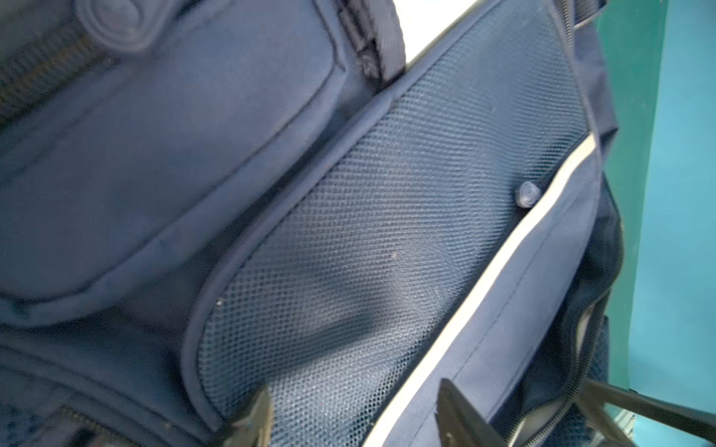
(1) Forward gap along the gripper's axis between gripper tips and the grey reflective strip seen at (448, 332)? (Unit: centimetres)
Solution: 2.0 cm more.
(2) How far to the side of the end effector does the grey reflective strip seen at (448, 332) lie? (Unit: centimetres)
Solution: Should be 4.3 cm right.
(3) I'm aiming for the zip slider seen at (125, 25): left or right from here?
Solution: The zip slider seen at (125, 25)? left.
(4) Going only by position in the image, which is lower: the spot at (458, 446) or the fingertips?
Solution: The spot at (458, 446) is lower in the image.
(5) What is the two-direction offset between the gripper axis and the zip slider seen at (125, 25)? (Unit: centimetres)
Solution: It's 5.0 cm left and 10.1 cm up.
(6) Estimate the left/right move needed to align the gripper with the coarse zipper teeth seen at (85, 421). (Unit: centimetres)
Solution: Around 7.0 cm left.
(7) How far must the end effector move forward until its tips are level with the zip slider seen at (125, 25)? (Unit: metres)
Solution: I'd say 0.005 m.
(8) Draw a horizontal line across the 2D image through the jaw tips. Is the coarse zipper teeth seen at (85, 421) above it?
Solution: No.
